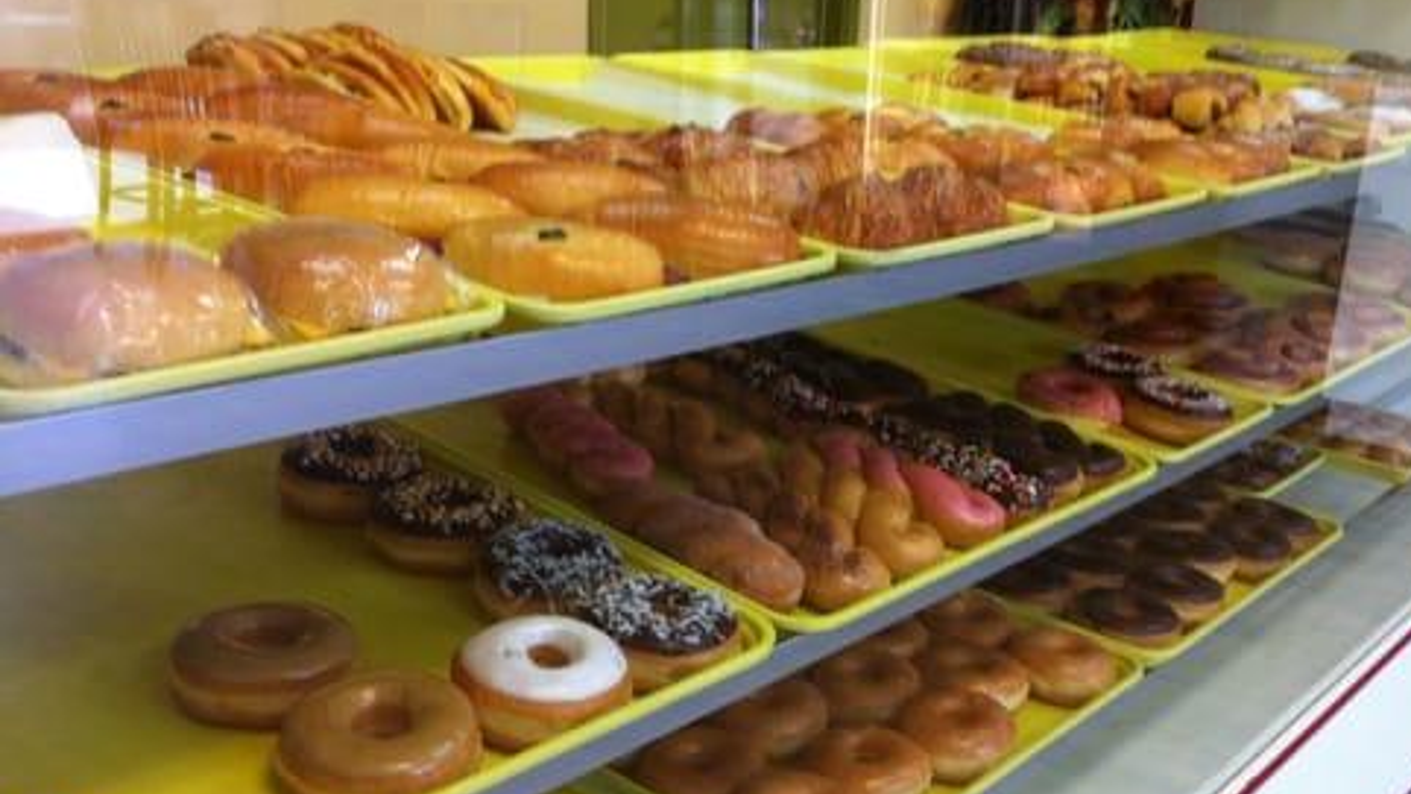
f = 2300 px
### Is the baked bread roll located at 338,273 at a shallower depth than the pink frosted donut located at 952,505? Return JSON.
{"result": true}

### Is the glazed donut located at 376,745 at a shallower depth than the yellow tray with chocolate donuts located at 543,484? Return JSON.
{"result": true}

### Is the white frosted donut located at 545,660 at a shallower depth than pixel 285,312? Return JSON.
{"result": false}

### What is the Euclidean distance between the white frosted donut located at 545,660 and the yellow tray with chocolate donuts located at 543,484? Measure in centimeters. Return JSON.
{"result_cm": 26.6}

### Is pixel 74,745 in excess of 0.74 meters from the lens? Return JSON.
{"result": true}

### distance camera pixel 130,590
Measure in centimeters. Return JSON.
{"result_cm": 130.2}

